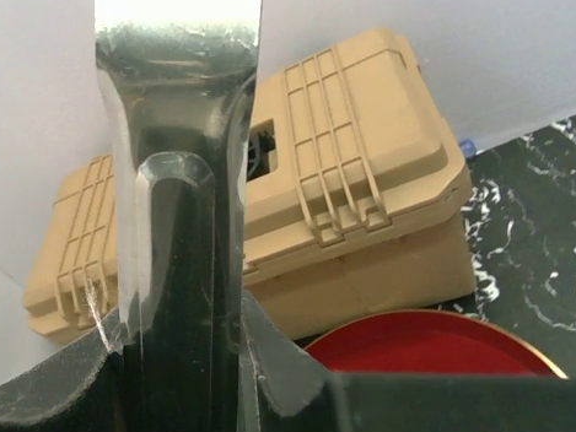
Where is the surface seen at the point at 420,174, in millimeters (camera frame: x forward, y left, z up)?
(423, -99, 31)

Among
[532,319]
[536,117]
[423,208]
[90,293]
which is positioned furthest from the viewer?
[536,117]

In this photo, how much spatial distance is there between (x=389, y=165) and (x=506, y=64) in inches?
11.71

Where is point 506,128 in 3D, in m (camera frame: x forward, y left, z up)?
(0.676, -0.256, 0.103)

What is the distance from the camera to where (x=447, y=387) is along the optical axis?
0.035m

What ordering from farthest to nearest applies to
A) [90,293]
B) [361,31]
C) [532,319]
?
[361,31], [532,319], [90,293]

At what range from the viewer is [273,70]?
61.9 cm

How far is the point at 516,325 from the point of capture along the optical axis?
0.519m

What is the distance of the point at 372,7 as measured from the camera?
1.927 feet

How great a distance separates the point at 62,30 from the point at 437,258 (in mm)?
457

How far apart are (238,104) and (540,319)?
0.498 metres

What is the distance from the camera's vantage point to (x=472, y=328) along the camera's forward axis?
0.516m

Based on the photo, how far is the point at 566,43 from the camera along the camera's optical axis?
2.037 feet

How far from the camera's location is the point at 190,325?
0.317ft

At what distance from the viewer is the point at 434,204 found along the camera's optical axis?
0.420m

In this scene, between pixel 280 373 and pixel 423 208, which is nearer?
pixel 280 373

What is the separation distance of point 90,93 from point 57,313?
27.1cm

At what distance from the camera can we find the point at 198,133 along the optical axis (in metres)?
0.090

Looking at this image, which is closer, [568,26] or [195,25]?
[195,25]

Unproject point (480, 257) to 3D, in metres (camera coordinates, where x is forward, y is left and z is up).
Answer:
(0.583, -0.198, -0.044)

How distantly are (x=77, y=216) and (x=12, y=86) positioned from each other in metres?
0.184

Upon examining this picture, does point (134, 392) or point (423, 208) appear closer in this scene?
point (134, 392)

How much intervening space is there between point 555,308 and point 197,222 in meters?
0.502
